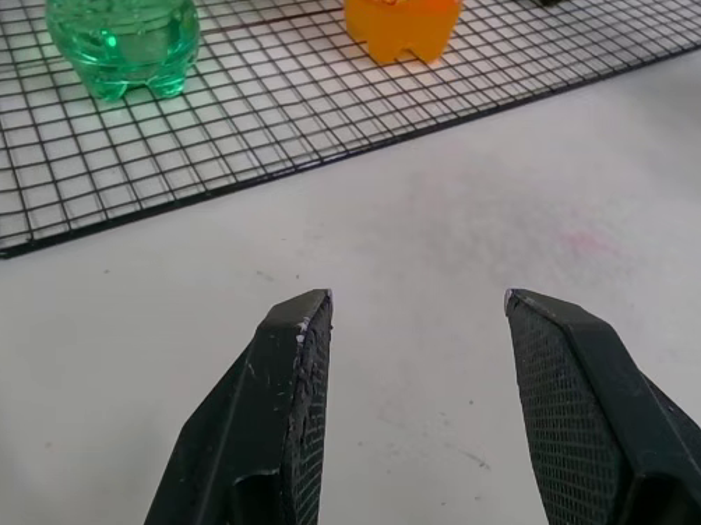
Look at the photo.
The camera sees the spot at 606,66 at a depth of 30.5 centimetres.
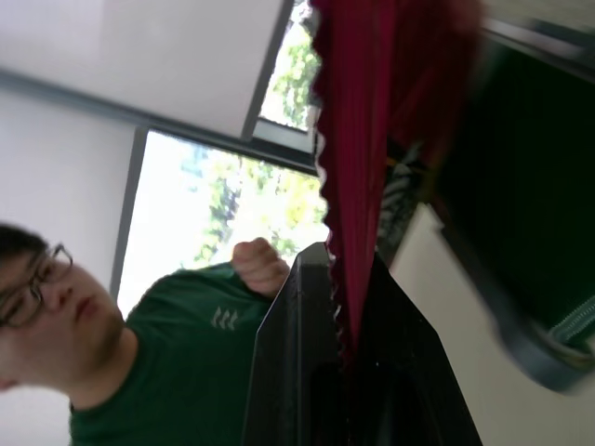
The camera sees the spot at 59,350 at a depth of 51.4 centimetres.
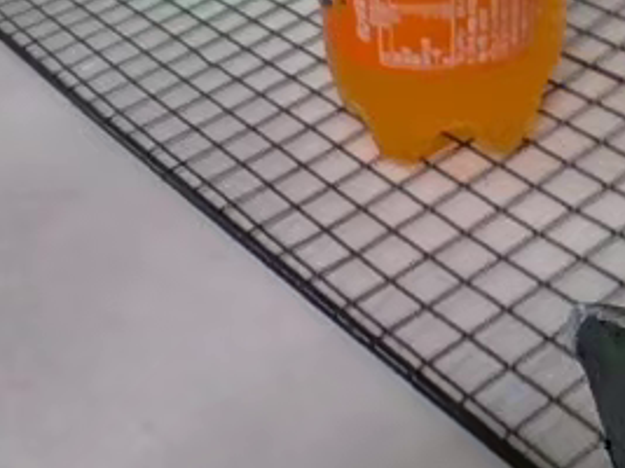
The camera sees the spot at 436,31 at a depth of 22.5 centimetres.
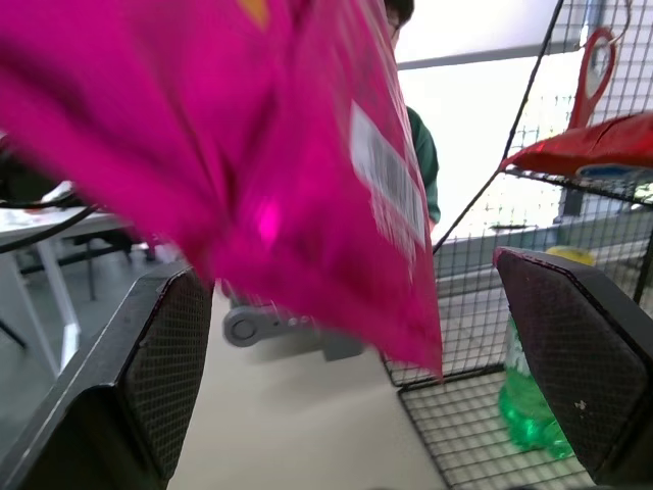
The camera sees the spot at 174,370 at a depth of 7.2 centimetres.
